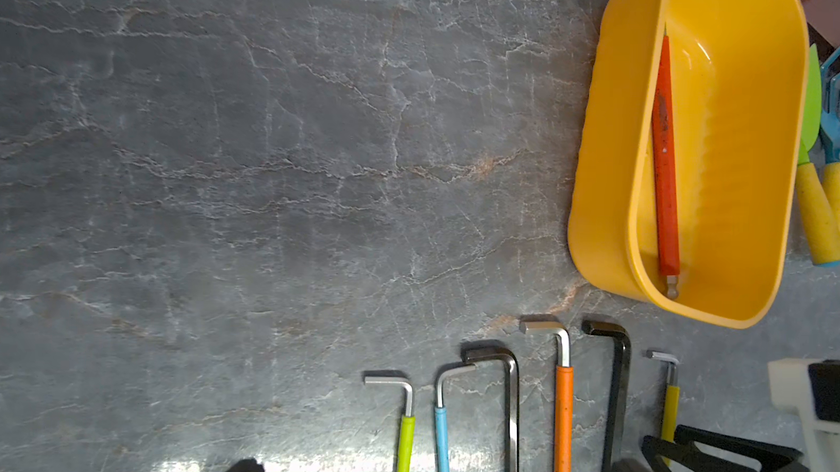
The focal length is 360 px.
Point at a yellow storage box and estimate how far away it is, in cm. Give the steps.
Position in the image: (729, 13)
Edges: (585, 120), (797, 151)
Span in the image = sqrt((797 - 585)**2 + (151 - 120)**2) = 214 px
Actual span ~ 16.2 cm
Distance = focal length * actual span / span in the image = 360 * 16.2 / 214 = 27.3 cm
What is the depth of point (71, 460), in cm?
16.2
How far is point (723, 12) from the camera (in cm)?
28.5
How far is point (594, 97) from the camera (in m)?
0.26
